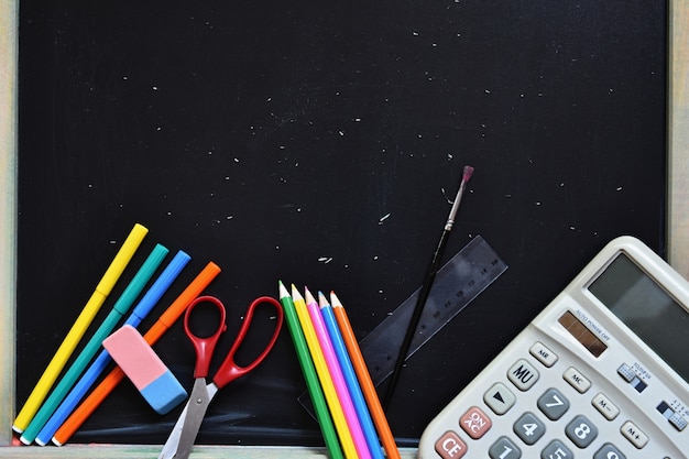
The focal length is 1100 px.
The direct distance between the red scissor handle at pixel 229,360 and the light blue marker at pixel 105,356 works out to 77 mm.
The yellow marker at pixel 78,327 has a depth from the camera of 677 mm.
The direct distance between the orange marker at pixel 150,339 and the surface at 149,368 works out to 19 mm.
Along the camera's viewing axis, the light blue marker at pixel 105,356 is 674 mm out.
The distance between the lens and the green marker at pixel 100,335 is 676 mm.
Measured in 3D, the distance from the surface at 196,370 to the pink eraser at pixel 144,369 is 31 mm.
